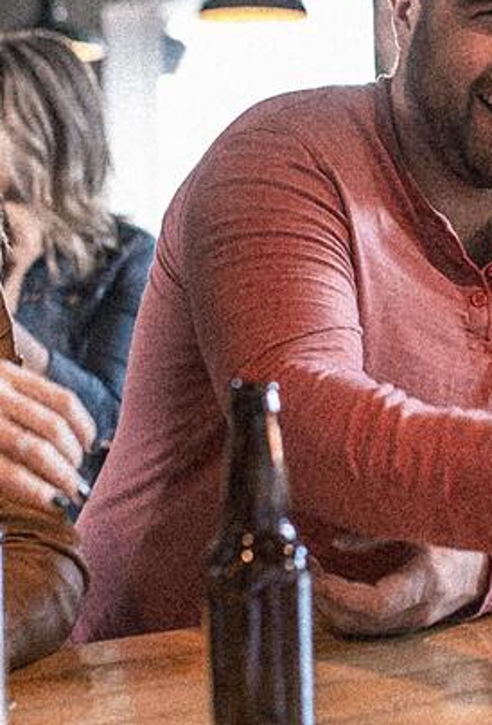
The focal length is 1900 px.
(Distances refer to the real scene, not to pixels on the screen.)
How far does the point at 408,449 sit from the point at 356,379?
12 cm

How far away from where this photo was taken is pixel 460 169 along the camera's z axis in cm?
208

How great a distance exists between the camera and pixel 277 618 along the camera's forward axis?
49.2 inches

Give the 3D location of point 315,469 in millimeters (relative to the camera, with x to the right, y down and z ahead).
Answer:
(61, 95, 1694)

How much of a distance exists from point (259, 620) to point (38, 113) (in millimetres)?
2541

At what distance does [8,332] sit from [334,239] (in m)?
0.34

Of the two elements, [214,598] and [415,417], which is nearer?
[214,598]

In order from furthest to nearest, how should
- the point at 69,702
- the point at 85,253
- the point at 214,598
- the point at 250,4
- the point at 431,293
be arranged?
the point at 250,4 → the point at 85,253 → the point at 431,293 → the point at 69,702 → the point at 214,598

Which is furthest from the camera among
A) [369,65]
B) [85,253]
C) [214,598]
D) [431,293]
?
[369,65]

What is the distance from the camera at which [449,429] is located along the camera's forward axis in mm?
1605

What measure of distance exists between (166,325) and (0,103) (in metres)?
1.74

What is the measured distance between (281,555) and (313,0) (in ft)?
24.2

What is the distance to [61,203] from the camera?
3.58 m

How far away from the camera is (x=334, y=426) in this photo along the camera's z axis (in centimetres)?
168

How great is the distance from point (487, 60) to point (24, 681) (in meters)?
0.87

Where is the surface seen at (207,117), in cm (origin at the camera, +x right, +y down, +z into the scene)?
(-19, -120, 930)

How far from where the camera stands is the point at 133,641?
1.75 metres

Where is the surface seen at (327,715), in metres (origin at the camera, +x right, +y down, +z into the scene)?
(0.06, 0.27, 1.46)

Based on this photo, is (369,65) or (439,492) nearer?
(439,492)

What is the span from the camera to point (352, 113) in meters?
2.10

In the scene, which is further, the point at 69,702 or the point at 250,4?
the point at 250,4

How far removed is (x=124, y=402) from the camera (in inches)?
83.2

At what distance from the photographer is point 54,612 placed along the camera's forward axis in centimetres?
168
